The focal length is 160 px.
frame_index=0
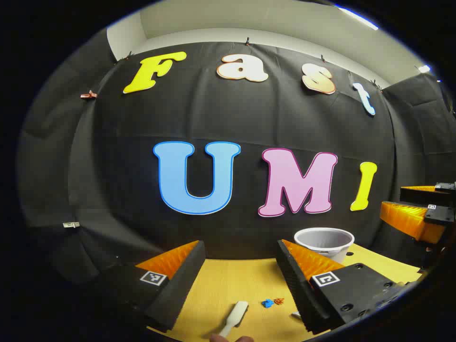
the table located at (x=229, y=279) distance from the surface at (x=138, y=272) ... 50.2 cm
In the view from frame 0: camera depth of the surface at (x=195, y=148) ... 49.4 cm
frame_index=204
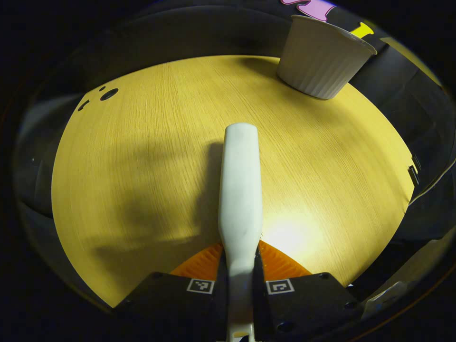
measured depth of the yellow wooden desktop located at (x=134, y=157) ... 13.5 cm
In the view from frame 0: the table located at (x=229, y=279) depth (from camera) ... 40.4 cm
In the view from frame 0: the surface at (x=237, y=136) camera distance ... 49.9 cm
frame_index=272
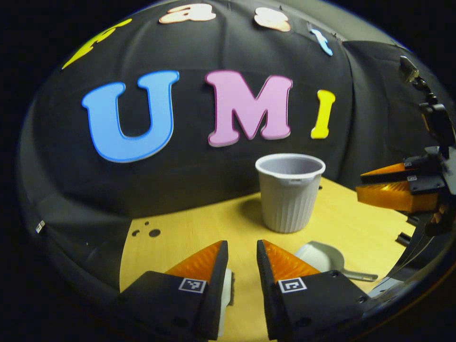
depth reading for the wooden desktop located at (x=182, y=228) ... 49.5 cm
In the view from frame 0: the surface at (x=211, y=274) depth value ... 43.5 cm
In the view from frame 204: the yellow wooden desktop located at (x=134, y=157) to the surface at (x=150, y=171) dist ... 2.8 cm
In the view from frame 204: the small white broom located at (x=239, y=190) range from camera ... 10.6 cm
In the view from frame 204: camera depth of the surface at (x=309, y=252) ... 10.9 cm
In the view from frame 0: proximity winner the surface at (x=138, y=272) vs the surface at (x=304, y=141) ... the surface at (x=138, y=272)
